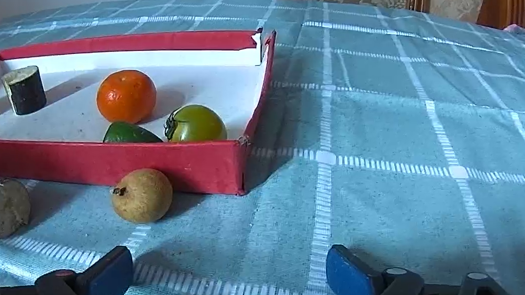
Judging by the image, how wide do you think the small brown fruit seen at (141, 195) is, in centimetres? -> Roughly 3.1 centimetres.
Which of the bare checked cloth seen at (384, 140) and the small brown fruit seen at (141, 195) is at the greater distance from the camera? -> The bare checked cloth.
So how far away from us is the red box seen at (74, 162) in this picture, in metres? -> Roughly 0.198 metres.
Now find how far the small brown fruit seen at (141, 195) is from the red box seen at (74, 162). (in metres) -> Roughly 0.053 metres.
